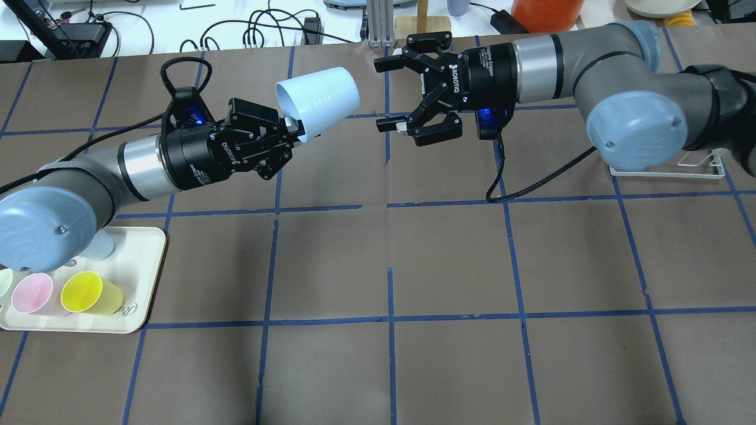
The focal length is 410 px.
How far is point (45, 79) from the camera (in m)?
1.093
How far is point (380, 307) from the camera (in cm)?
79.6
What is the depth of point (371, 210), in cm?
88.2
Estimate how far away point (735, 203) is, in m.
0.840
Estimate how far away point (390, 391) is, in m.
0.731
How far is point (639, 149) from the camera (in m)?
0.388
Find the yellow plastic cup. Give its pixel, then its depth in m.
(87, 292), 0.807 m
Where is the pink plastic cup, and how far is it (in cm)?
(35, 293), 79.8 cm
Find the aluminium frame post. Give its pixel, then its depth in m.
(380, 13), 0.974 m
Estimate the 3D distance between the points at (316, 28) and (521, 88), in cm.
90.0
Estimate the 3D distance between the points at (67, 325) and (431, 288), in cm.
71.7
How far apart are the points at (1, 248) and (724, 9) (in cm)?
155.4
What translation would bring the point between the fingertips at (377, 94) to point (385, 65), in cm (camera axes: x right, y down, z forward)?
1.1, -4.3, 1.1
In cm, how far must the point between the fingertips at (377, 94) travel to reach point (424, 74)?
6.6
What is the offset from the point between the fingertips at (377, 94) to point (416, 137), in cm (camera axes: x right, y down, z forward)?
4.8, 6.2, -3.9
